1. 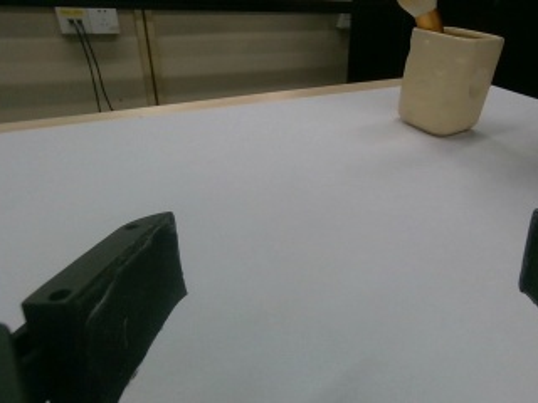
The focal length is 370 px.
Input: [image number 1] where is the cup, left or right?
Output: right
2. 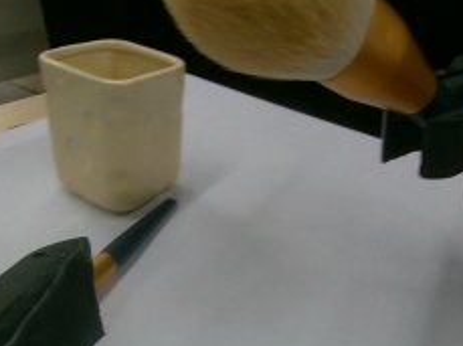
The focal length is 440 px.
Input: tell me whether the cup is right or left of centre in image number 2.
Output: left
